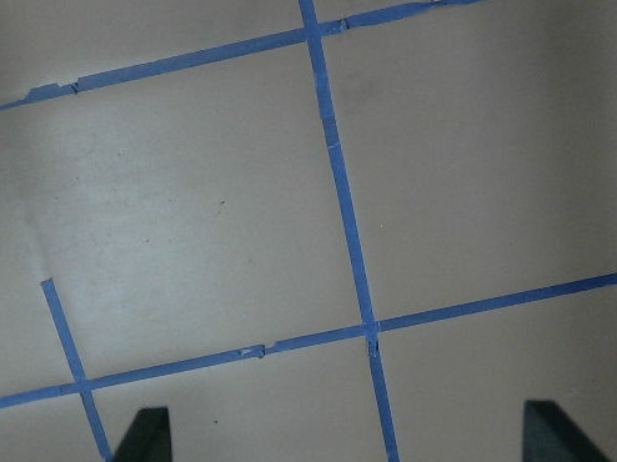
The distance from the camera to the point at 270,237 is 46.6 cm.
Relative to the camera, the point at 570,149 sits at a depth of 45.2 cm.
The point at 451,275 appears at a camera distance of 48.0 cm.
